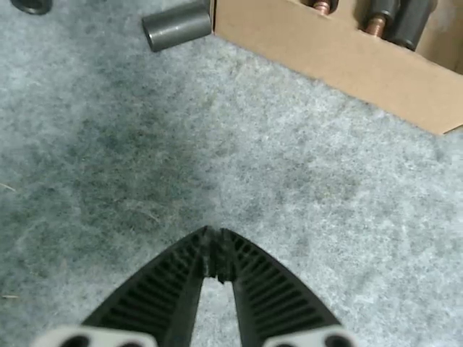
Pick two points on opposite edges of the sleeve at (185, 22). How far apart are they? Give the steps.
Physical size ≈ 3.6 cm
Endpoints: (146, 35), (210, 15)
Size in pixels = sqrt((210 - 146)^2 + (35 - 15)^2) = 67 px
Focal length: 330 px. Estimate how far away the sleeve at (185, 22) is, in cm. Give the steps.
Depth = focal length * physical size / size in pixels = 330 * 3.6 / 67 = 17.7 cm
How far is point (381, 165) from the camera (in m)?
0.185
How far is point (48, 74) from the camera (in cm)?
17.0
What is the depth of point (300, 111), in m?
0.186
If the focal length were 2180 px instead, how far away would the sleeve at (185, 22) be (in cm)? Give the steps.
Depth = focal length * physical size / size in pixels = 2180 * 3.6 / 67 = 117.1 cm
